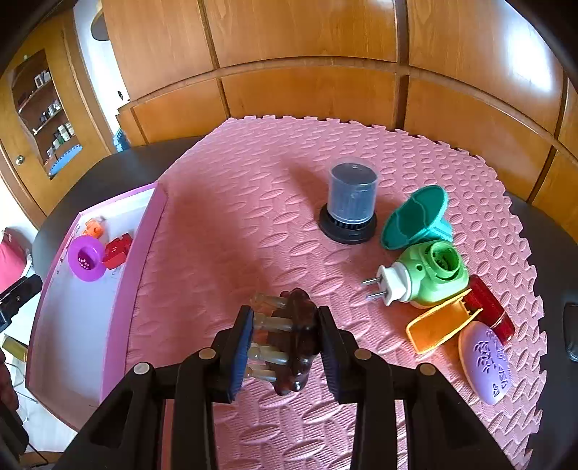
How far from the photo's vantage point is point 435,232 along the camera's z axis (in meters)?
0.150

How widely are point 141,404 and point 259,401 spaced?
0.325ft

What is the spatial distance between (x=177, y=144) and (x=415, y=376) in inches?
24.67

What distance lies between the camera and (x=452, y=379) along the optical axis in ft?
0.365

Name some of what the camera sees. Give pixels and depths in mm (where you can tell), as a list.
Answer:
- pink foam mat [235,217]: 232 mm
- teal funnel [415,217]: 155 mm
- orange scoop [439,325]: 134 mm
- red case [491,311]

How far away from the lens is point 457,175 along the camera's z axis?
0.248 m

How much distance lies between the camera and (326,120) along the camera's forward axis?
37.7 centimetres

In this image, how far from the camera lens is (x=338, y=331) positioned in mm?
93

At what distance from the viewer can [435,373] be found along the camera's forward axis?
0.200 feet

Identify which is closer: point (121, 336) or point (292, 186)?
point (121, 336)

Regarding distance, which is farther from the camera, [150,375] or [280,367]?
[280,367]

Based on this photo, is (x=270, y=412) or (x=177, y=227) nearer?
(x=270, y=412)

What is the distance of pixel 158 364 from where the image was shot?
143mm

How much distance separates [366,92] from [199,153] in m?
0.321

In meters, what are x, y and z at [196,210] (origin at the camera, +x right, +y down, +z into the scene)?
(-0.103, -0.049, 0.246)

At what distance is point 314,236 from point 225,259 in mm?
85

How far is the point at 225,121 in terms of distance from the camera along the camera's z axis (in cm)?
43.0

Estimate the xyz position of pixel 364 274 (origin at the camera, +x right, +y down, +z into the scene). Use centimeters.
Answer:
(6.7, 1.8, 17.7)
